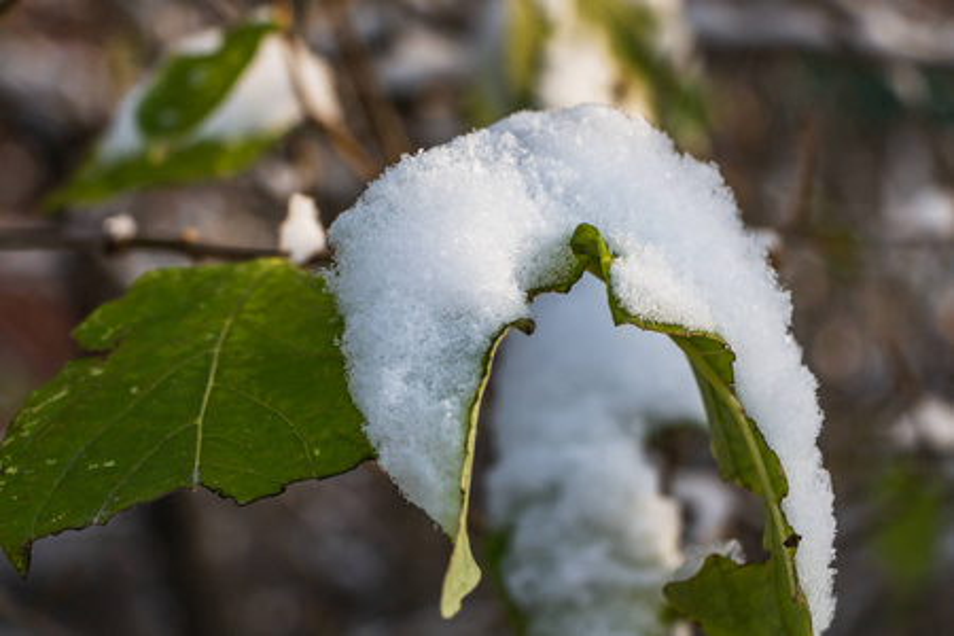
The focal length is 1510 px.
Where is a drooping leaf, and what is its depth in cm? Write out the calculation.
Pixel: (463, 552)
Edges: (452, 615), (501, 331)
Apparent span = sqrt((501 - 452)**2 + (615 - 331)**2) = 288 px
Real span ~ 4.5 cm
Depth = focal length * real span / apparent span = 1510 * 4.5 / 288 = 23.6 cm
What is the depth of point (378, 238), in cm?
25.9
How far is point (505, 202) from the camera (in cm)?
25.8
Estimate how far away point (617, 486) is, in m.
0.34
